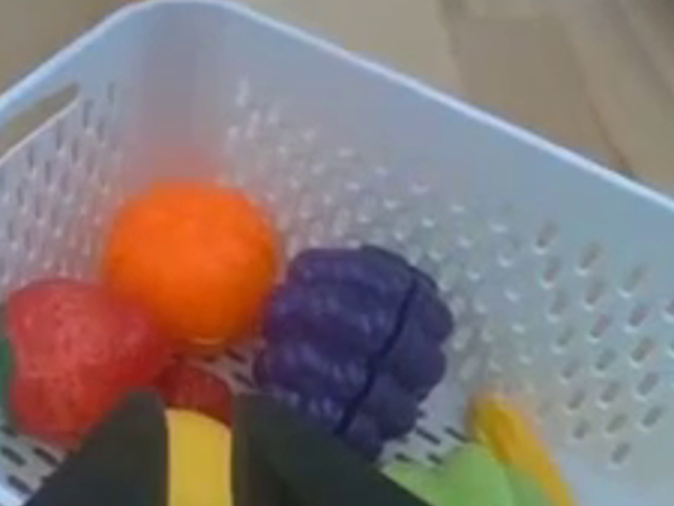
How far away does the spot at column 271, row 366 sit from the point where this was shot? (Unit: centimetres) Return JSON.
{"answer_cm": 25.8}
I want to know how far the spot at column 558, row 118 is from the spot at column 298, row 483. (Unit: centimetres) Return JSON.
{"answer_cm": 33.7}
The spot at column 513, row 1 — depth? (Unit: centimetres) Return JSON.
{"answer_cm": 45.0}
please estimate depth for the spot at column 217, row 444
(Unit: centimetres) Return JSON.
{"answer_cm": 22.5}
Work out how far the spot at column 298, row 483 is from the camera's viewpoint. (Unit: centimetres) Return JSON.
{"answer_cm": 8.4}
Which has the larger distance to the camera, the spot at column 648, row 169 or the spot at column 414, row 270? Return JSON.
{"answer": "spot at column 648, row 169"}
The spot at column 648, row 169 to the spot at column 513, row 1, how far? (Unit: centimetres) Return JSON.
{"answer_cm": 10.5}
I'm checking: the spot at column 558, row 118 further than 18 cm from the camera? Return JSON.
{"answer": true}
